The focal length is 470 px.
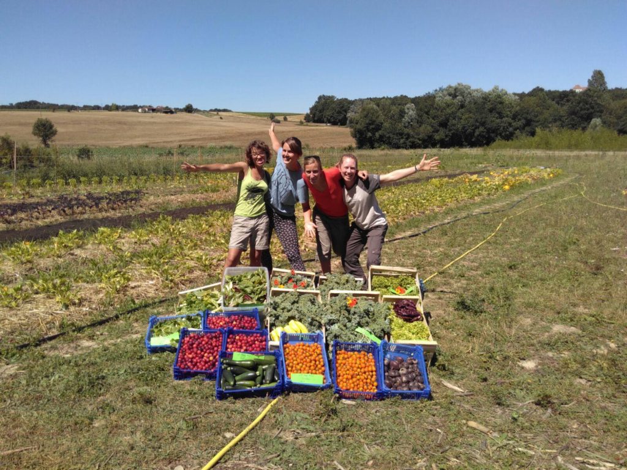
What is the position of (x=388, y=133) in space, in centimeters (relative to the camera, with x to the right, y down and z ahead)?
(1027, -1395, 6391)

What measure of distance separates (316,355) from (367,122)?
60659 millimetres

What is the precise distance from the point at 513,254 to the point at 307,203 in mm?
5778

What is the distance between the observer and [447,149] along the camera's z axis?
208 feet

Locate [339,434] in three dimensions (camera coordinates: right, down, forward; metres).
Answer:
(0.21, 1.64, 3.85)

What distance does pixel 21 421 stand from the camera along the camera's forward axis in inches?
154

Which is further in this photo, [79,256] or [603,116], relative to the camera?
[603,116]

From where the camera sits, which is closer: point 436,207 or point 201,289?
point 201,289

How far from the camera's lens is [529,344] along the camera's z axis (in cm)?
555

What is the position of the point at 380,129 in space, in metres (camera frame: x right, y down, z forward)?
(9.18, -14.46, 63.94)

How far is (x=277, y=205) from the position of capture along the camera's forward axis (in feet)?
20.8

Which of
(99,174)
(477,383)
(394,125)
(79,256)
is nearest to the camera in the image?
(477,383)

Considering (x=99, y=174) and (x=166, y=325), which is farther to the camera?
(x=99, y=174)

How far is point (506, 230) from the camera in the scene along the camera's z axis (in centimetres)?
1256

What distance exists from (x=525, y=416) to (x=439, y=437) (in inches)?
34.8

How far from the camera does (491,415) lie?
13.6ft

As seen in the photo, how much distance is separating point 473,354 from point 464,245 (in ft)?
19.6

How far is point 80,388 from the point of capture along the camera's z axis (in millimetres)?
4391

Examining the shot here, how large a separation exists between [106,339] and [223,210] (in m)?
9.10

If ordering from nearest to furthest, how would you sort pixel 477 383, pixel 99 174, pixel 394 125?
pixel 477 383
pixel 99 174
pixel 394 125

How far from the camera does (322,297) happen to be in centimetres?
589

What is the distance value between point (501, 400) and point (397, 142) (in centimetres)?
6317

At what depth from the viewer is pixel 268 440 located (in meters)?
3.76
